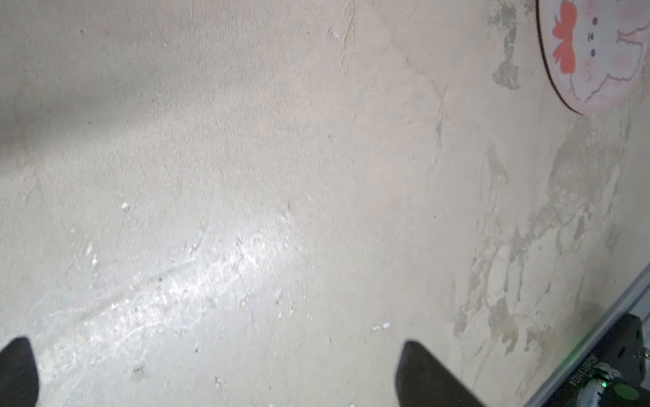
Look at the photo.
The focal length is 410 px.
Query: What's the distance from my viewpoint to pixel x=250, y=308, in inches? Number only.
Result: 8.2
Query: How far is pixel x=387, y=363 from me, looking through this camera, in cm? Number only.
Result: 27.9
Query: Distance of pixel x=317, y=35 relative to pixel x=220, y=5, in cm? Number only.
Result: 5.5
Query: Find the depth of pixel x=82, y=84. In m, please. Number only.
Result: 0.139
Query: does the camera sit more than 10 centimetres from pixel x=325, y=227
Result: yes
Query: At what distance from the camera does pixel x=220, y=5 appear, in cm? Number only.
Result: 16.9
